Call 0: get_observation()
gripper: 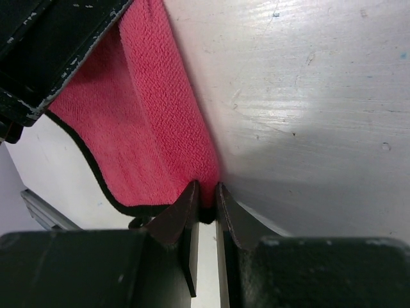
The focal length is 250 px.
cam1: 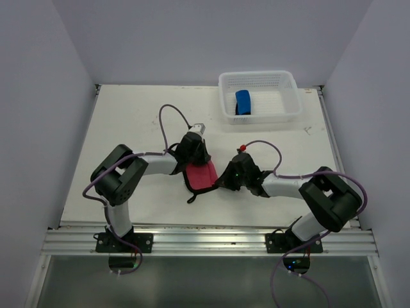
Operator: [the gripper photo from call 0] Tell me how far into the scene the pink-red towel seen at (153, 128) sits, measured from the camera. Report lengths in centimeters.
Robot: 14.8 cm
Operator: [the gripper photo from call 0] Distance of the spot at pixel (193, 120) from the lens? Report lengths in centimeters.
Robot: 14.0 cm
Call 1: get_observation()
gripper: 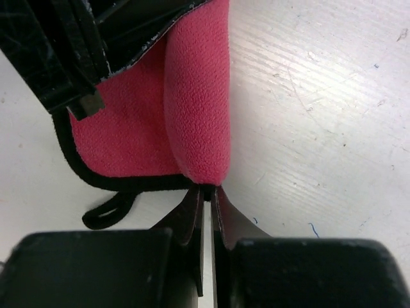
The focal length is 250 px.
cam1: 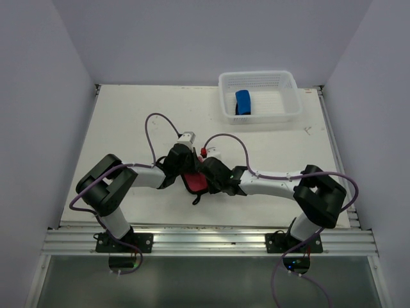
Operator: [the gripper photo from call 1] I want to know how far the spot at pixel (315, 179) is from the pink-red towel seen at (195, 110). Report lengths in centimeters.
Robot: 9.4 cm
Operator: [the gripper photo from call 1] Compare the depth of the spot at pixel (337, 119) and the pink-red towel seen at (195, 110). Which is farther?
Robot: the spot at pixel (337, 119)
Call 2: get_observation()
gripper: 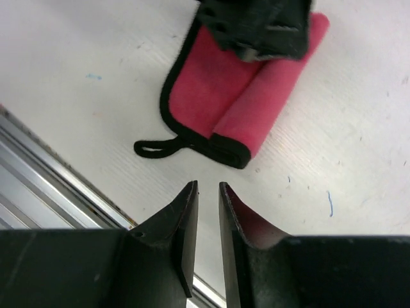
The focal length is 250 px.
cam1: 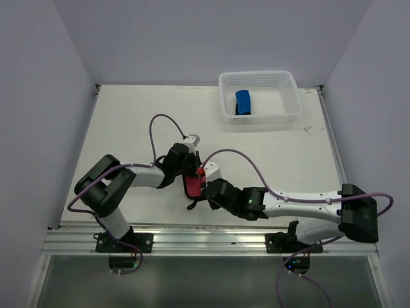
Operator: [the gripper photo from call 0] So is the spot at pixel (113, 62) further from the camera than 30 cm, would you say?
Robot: no
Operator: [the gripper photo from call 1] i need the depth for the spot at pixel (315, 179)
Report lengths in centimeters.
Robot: 16.7 cm
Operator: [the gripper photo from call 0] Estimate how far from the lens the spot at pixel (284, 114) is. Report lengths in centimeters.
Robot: 11.1 cm
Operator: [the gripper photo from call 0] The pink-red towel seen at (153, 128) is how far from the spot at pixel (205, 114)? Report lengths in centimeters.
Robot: 3.2 cm
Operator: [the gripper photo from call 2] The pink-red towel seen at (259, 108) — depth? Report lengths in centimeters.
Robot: 20.3 cm
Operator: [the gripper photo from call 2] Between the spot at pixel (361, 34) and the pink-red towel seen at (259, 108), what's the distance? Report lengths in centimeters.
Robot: 13.1 cm
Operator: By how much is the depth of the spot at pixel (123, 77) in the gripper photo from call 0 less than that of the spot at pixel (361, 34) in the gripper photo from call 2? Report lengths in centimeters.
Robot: 7.8 cm
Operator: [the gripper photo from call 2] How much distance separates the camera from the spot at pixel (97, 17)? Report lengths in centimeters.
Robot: 25.0 cm
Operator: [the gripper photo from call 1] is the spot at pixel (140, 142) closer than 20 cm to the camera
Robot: yes
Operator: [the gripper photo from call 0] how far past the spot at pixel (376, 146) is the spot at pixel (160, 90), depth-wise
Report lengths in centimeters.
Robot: 4.4 cm
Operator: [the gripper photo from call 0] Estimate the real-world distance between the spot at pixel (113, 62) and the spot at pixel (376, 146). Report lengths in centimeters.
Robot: 14.7 cm
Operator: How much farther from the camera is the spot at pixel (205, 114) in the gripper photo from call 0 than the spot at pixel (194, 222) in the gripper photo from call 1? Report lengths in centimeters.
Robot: 5.2 cm
